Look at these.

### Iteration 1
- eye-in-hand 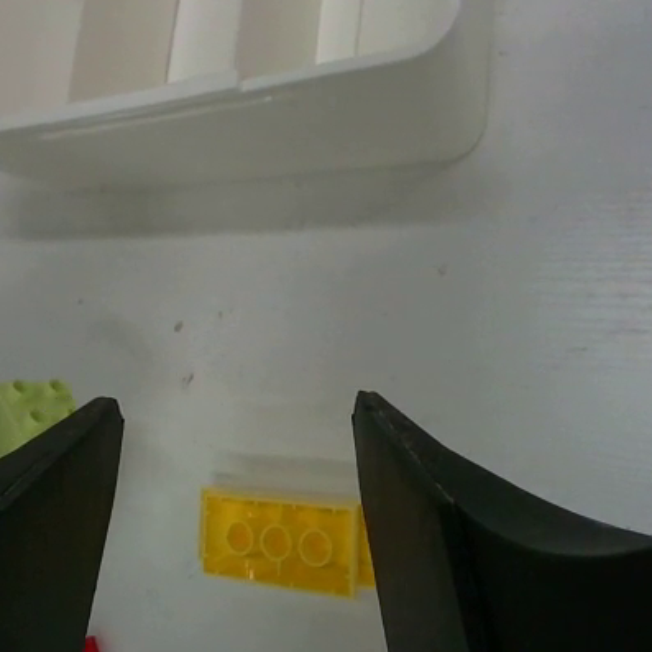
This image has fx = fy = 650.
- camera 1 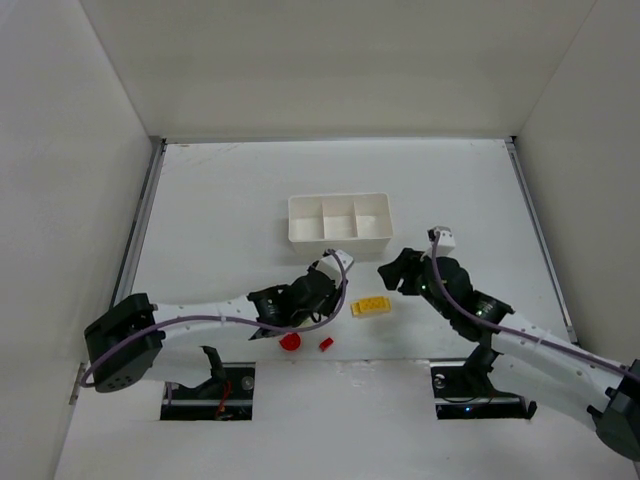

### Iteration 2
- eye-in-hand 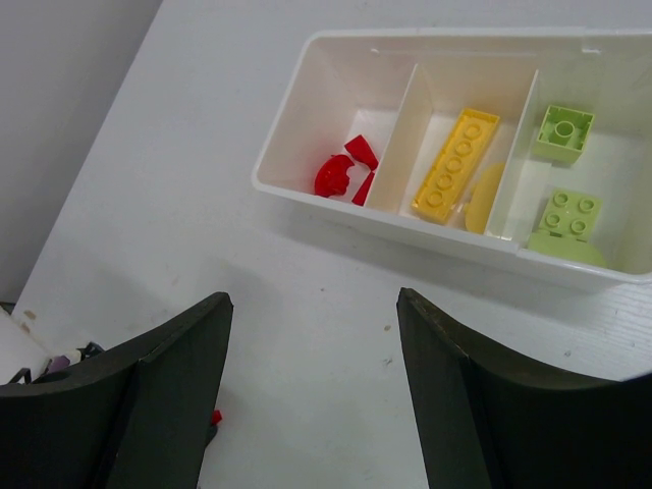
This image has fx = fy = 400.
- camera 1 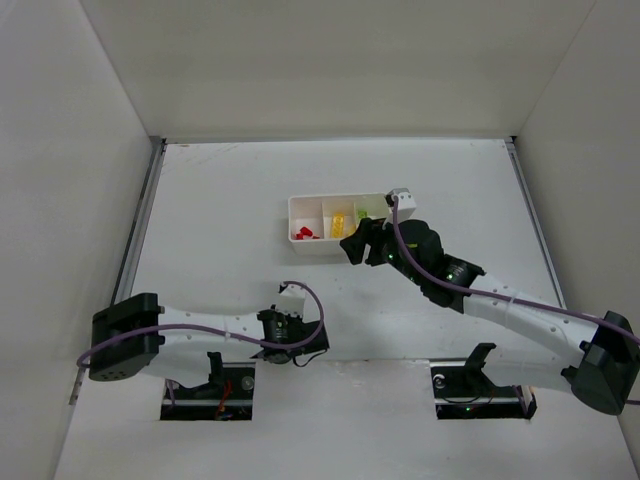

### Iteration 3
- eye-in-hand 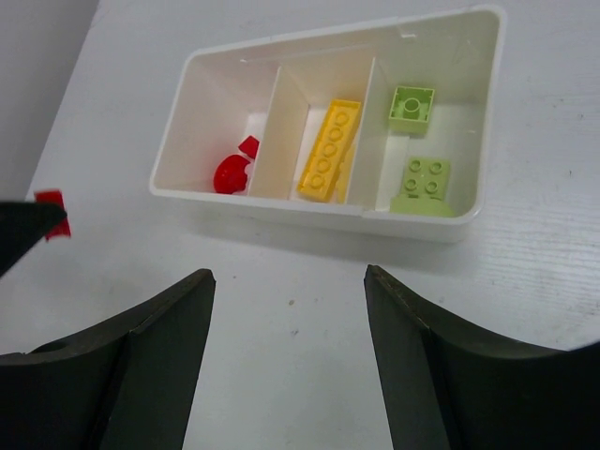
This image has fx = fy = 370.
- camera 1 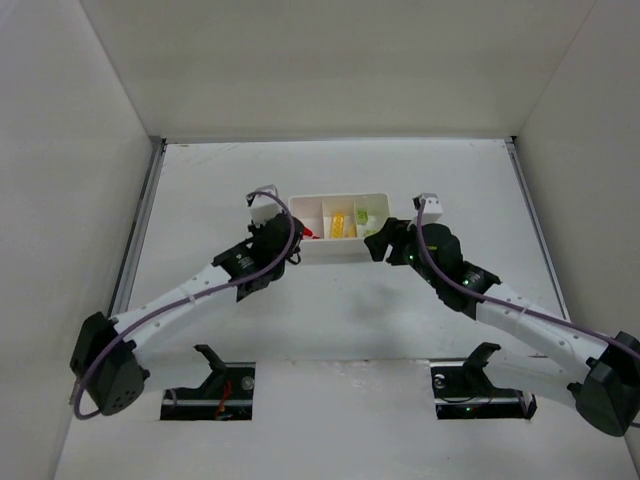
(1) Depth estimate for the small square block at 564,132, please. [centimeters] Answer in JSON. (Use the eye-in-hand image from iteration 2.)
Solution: {"value_cm": 29.4}
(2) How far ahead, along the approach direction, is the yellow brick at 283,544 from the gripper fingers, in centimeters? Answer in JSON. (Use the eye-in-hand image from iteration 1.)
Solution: {"value_cm": 0.9}
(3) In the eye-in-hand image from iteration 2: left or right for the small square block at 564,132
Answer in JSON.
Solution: {"value": "right"}
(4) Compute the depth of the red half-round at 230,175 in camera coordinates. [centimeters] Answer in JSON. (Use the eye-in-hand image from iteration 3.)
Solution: {"value_cm": 37.4}
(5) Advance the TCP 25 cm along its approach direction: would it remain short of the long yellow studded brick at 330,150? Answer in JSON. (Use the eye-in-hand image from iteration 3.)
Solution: {"value": false}
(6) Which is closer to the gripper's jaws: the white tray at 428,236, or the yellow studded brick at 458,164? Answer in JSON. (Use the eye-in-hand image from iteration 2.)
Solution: {"value": "white tray"}
